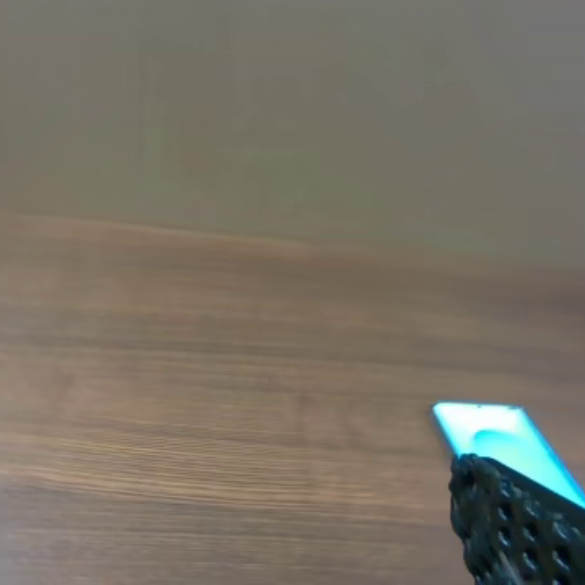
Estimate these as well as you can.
Along the tool's pointing axis, how far past the tip is the phone?
around 22.0 cm
